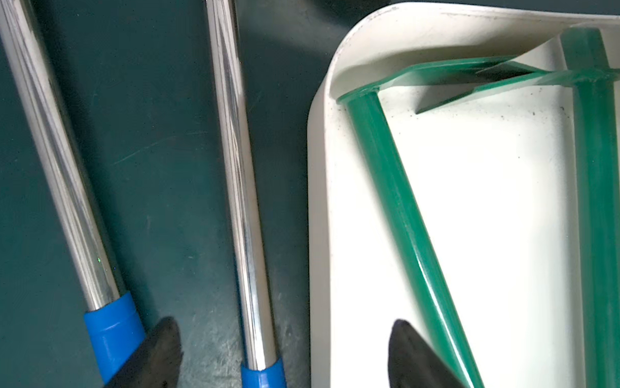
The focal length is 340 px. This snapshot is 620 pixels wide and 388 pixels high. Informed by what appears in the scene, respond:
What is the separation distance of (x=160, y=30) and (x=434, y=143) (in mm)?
203

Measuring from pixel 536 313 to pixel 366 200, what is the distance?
0.143 m

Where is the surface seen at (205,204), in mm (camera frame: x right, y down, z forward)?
(-69, 6, 220)

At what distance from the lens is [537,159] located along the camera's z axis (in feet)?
0.865

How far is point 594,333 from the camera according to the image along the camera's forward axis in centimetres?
24.7

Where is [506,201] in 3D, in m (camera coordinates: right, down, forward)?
(0.140, 0.003, 0.258)

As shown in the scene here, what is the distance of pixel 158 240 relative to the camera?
215 mm

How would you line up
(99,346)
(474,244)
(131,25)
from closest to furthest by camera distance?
(99,346)
(131,25)
(474,244)

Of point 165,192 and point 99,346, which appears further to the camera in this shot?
point 165,192

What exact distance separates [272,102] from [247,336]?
0.454 feet

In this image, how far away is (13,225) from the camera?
0.198m

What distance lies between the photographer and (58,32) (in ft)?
0.658

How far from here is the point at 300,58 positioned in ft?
0.760

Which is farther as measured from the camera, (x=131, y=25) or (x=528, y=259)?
(x=528, y=259)

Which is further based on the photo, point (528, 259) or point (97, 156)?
point (528, 259)

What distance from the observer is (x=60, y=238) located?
7.99 inches

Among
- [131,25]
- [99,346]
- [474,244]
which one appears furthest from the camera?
[474,244]

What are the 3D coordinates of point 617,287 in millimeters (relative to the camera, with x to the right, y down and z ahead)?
(197, 54, 243)

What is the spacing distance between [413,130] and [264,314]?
5.95 inches

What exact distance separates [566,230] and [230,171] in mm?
246

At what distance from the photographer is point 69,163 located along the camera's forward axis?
185 millimetres

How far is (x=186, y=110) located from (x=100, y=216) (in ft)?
0.261

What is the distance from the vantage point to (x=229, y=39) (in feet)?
0.656
